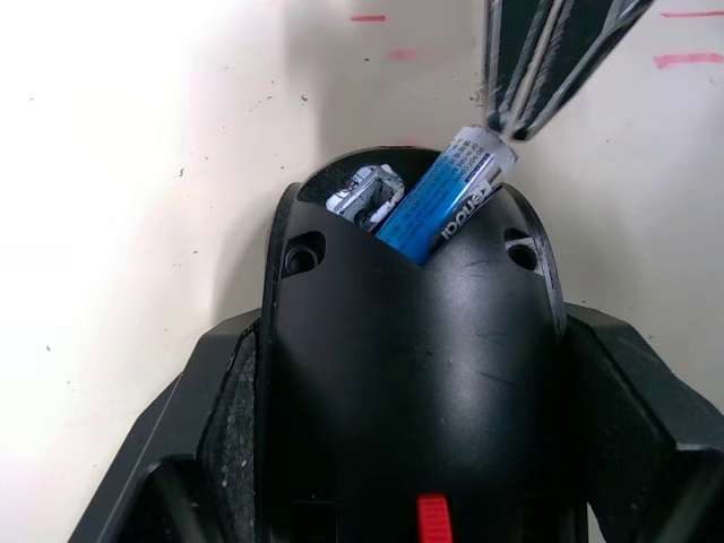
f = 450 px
### From where the camera stands, is pixel 604,249 or the battery at 444,196 closer? Tell me briefly.
Going with the battery at 444,196.

### Which is at a greater distance from the camera, pixel 654,204 or pixel 264,345? Tell me briefly.
Looks like pixel 654,204.

### From this vantage point, how far off is pixel 148,149? Tell me briefly.
13.1 cm or so.

### Say the depth of pixel 370,270. Tell me briefly.
8.1 cm from the camera.

### Does pixel 515,20 lie beyond 4 cm of the camera?
Yes.

### Pixel 408,471 closer than 2.8 cm to the lens?
No.

